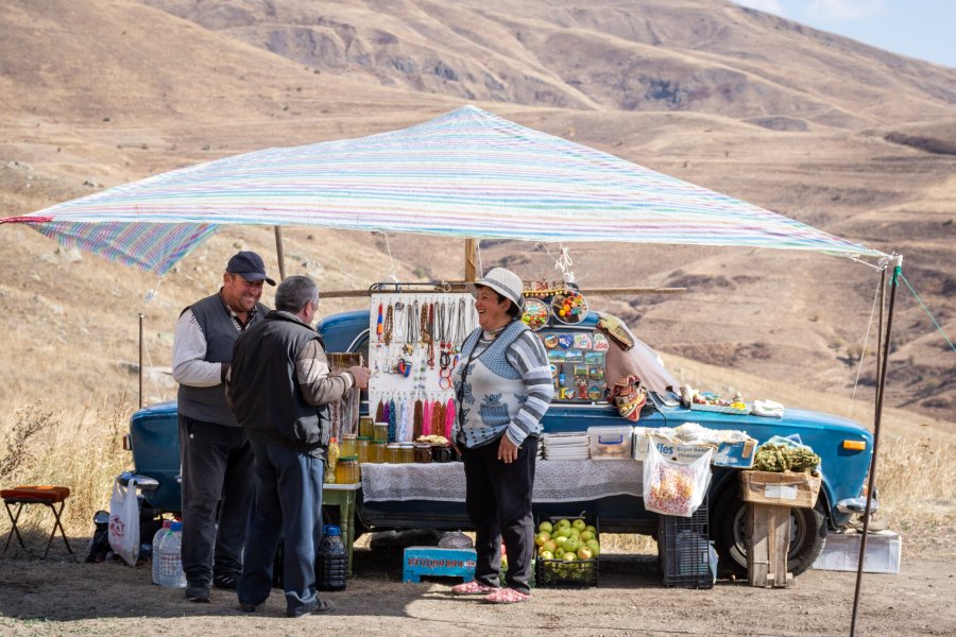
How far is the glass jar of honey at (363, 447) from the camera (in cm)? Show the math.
Opposite edges: (363, 436), (362, 462)
Actual size ≈ 16.6 cm
Size in the image = √((363 − 362)² + (462 − 436)²) = 26 px
Focal length ≈ 2520 px
Distance = focal length × actual size ÷ size in the image = 2520 × 16.6 ÷ 26 = 1608.9 cm
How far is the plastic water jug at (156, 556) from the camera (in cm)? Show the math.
Opposite edges: (163, 520), (154, 584)
Actual size ≈ 38.6 cm
Size in the image = √((163 − 154)² + (584 − 520)²) = 65 px
Distance = focal length × actual size ÷ size in the image = 2520 × 38.6 ÷ 65 = 1496.5 cm
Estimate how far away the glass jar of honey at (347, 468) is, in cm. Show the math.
Opposite edges: (347, 456), (347, 484)
Actual size ≈ 17.0 cm
Size in the image = 484 − 456 = 28 px
Distance = focal length × actual size ÷ size in the image = 2520 × 17.0 ÷ 28 = 1530.0 cm
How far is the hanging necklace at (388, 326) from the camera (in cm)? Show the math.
Opposite edges: (390, 303), (387, 344)
Actual size ≈ 26.5 cm
Size in the image = √((390 − 387)² + (344 − 303)²) = 41 px
Distance = focal length × actual size ÷ size in the image = 2520 × 26.5 ÷ 41 = 1628.8 cm
